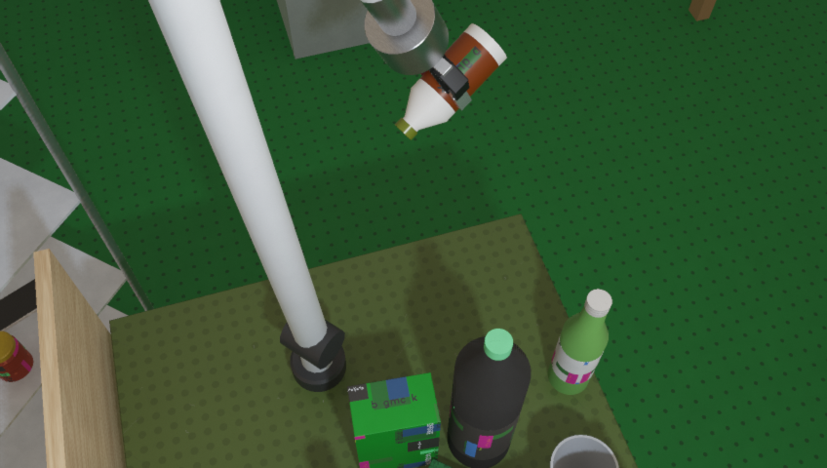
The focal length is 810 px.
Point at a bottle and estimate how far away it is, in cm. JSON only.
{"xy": [487, 399], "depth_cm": 89.7}
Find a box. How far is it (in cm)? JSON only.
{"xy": [395, 422], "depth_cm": 96.2}
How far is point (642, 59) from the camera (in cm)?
247.7
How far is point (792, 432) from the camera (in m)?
1.84
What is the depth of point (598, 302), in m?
0.97
